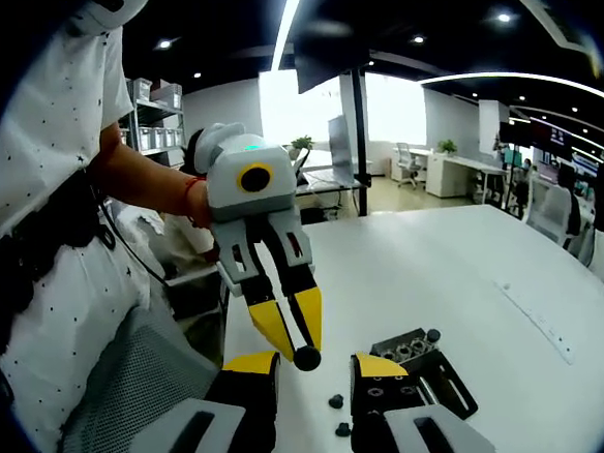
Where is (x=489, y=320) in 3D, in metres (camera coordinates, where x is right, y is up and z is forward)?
(0.348, -0.162, 0.267)

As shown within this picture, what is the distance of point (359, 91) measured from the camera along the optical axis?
780 mm

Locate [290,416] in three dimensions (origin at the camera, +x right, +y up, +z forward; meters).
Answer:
(-0.017, -0.229, 0.193)

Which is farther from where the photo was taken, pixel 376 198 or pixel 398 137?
pixel 398 137

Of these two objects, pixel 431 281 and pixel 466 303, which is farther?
pixel 431 281

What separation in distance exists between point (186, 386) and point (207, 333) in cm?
111.5

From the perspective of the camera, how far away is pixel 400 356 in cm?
21.3

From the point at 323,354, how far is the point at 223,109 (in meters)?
4.76

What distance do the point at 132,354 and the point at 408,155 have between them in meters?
4.51

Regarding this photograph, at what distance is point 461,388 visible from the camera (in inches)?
6.83

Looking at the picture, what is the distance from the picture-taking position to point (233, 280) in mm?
159

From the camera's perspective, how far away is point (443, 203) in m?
2.97

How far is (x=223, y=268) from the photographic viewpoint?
0.548 ft

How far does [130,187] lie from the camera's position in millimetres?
252

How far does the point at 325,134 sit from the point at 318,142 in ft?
0.71

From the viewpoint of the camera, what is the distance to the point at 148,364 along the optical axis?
171 mm

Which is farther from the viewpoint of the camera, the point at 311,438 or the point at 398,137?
the point at 398,137
